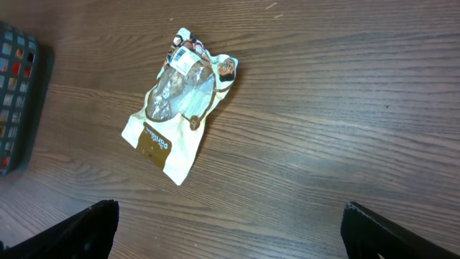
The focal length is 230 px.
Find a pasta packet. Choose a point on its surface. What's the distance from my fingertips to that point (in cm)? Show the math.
Where the fingertips would meet: at (227, 214), depth ≈ 9.5 cm
Pasta packet: at (163, 130), depth ≈ 39.5 cm
Forward = object depth - fingertip depth = 39.5 - 9.5 = 30.0 cm
Right of the fingertips ≈ -10.9 cm
Down from the fingertips ≈ -3.1 cm
Total distance = √(forward² + right² + down²) = √(30.0² + (-10.9)² + (-3.1)²) = 32.1 cm
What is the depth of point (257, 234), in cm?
33.5
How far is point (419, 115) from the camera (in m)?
0.271
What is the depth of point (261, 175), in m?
0.341
